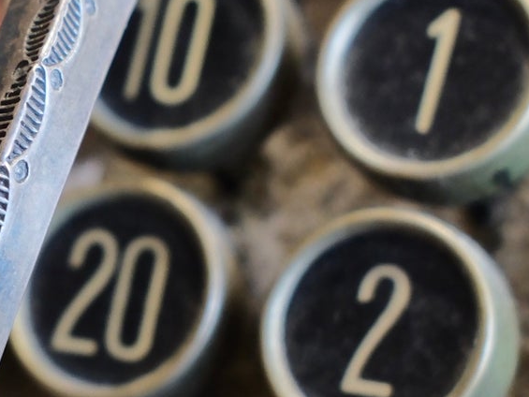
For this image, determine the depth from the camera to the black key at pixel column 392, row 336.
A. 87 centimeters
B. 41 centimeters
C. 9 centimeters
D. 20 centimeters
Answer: D.
